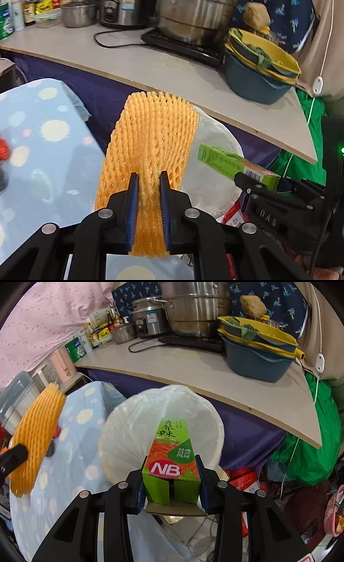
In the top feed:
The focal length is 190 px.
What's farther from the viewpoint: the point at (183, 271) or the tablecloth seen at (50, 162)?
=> the tablecloth seen at (50, 162)
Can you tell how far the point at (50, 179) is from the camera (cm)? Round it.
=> approximately 26cm
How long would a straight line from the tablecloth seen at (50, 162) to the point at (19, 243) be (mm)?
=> approximately 158mm
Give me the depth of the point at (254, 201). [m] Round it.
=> approximately 0.15m
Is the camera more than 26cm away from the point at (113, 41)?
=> yes
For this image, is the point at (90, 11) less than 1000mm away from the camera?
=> yes
